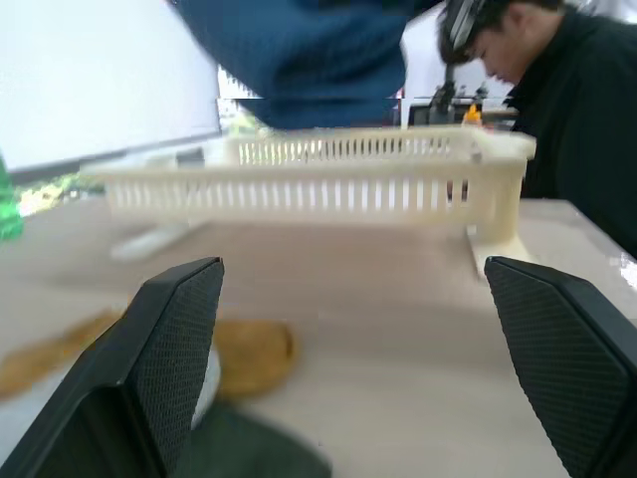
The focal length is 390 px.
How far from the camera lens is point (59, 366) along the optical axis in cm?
20.7

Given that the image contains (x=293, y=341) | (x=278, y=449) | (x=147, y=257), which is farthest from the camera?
(x=147, y=257)

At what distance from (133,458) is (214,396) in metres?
0.133

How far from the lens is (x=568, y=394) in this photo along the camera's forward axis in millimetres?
68

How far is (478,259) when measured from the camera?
1.058 feet

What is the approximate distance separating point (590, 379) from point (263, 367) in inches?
6.50

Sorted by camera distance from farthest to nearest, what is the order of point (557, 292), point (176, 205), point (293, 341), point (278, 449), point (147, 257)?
1. point (147, 257)
2. point (176, 205)
3. point (293, 341)
4. point (278, 449)
5. point (557, 292)

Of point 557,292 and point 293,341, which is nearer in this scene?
point 557,292

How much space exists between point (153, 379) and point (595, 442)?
71 mm

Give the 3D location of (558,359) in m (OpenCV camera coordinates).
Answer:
(0.044, 0.021, 0.071)

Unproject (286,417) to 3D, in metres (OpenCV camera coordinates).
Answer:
(-0.014, 0.079, 0.177)

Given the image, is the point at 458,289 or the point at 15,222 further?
the point at 15,222

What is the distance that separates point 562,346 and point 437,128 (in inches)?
19.73

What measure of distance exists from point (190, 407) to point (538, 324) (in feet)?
0.232

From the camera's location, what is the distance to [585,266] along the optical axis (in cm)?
30.8

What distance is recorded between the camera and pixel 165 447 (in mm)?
65

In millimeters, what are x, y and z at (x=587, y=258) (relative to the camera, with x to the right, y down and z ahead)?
(224, 13, 322)

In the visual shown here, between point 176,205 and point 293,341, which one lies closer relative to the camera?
point 293,341

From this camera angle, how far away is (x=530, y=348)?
80 millimetres

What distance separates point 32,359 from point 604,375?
259 millimetres

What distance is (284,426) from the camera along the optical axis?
0.172 meters

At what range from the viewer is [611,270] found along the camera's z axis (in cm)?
29.7

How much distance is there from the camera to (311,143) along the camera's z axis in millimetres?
464
